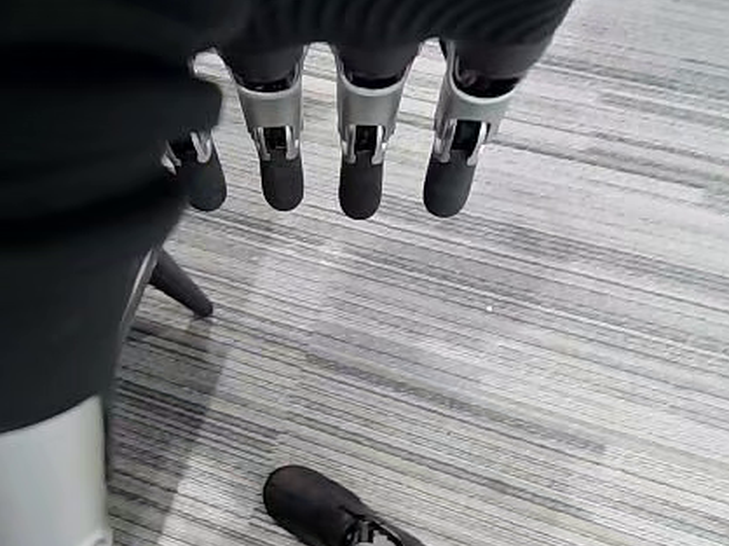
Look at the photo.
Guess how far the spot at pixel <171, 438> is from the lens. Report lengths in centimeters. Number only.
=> 57.6
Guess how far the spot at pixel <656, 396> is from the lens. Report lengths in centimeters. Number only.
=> 58.7
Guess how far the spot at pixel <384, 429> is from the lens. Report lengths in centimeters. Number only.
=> 57.7
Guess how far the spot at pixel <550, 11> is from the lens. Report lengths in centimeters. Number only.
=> 8.7
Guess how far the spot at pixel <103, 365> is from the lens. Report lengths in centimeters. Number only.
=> 8.1
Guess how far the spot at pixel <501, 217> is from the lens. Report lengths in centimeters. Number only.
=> 66.6
